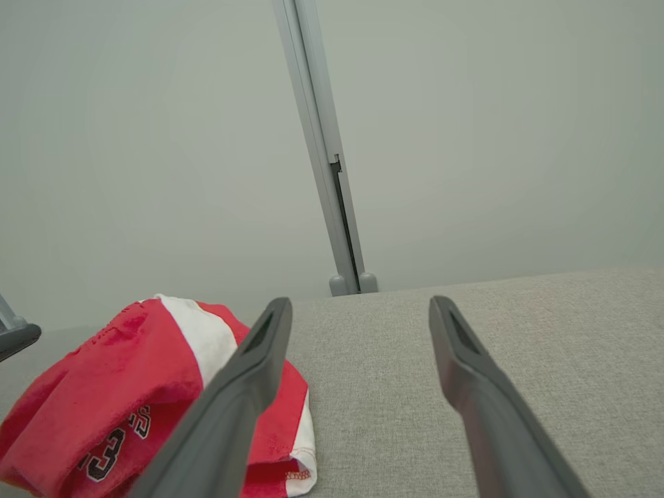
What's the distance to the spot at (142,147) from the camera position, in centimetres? 73.7 cm
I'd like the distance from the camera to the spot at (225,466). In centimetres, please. 6.0 cm
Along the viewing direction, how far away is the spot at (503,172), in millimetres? 638 mm
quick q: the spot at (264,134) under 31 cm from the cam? no
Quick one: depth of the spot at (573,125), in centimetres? 58.7 cm
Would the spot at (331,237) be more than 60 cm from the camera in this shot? yes
